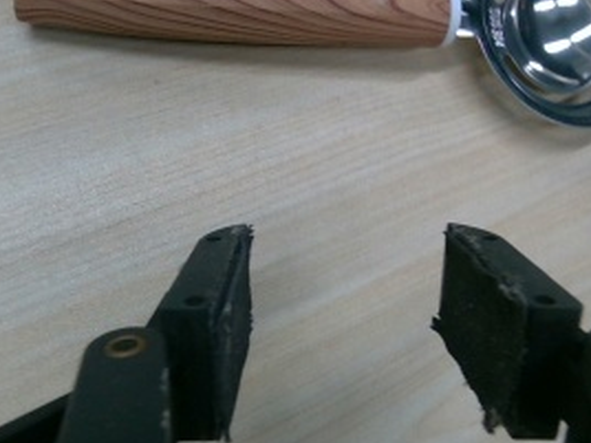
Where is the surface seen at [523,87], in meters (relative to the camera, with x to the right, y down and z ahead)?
(0.078, -0.046, 0.162)

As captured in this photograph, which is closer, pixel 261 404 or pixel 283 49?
pixel 261 404

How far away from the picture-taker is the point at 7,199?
121 mm

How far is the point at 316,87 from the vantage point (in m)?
0.150

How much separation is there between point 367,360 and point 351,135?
68mm

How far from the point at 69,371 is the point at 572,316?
0.109 meters

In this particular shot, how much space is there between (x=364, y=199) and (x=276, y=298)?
0.134 ft

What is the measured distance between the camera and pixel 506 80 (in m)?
0.160

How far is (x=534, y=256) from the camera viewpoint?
0.158 metres

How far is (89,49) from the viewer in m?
0.134

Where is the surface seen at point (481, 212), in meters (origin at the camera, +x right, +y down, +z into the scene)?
(0.062, -0.003, 0.156)

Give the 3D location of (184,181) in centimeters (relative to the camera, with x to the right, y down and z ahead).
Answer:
(-3.1, -1.1, 13.3)

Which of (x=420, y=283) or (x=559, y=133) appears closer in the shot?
(x=420, y=283)

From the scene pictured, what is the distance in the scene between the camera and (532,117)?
17.0 cm

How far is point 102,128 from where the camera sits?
13.1cm

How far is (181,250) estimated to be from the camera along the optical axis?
0.424 ft

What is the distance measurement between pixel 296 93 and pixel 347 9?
0.028 meters

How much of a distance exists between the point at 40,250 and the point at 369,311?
0.089m

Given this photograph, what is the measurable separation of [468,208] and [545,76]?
0.189 feet

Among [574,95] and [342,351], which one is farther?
[574,95]

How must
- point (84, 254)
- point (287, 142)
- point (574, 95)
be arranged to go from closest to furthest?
point (84, 254) → point (287, 142) → point (574, 95)

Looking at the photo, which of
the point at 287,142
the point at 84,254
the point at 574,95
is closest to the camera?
the point at 84,254

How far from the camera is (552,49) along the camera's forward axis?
16.8cm
